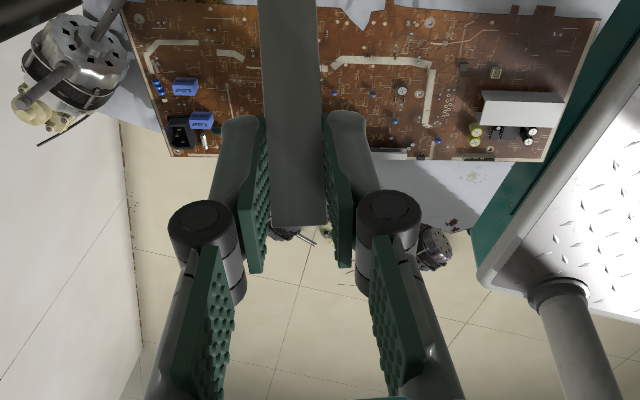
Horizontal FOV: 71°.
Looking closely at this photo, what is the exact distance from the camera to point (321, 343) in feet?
3.87

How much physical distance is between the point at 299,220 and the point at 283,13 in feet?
0.21

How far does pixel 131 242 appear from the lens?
1.00 metres

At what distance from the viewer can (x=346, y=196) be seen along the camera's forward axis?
0.355 feet

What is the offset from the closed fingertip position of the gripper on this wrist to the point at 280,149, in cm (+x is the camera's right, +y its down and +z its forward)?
(-0.5, -0.8, 0.5)

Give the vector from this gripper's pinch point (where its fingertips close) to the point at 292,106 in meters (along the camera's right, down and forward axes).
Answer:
(-0.001, -0.021, 0.004)

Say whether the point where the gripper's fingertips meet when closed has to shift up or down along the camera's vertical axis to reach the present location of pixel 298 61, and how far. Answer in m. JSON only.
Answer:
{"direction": "up", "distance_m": 0.034}

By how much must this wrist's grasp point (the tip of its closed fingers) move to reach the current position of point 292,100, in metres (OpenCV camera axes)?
(-0.001, -0.023, 0.003)

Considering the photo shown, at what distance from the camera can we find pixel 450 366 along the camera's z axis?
82 millimetres

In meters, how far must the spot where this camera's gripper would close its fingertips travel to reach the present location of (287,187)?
0.008

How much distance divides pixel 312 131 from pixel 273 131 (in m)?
0.01

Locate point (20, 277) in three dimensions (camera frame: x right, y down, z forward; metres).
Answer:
(-0.399, 0.103, 0.600)

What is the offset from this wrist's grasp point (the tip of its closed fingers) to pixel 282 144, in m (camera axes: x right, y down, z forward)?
(-0.005, -0.009, 0.004)

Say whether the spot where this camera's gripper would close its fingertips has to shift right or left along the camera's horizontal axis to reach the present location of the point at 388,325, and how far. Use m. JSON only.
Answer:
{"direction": "right", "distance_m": 0.020}

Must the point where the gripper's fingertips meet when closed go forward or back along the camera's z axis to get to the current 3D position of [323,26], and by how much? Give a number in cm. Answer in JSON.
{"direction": "forward", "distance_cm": 23.0}

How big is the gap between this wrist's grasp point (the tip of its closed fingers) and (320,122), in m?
0.02

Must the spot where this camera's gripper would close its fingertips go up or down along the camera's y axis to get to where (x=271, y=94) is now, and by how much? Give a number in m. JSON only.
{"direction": "up", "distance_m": 0.024}

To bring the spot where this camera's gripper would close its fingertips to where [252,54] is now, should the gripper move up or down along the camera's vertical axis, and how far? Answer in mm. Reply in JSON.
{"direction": "up", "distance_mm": 116}

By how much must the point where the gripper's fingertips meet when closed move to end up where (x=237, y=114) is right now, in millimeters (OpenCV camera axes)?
(-71, -73, 290)

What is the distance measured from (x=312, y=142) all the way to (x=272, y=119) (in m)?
0.01
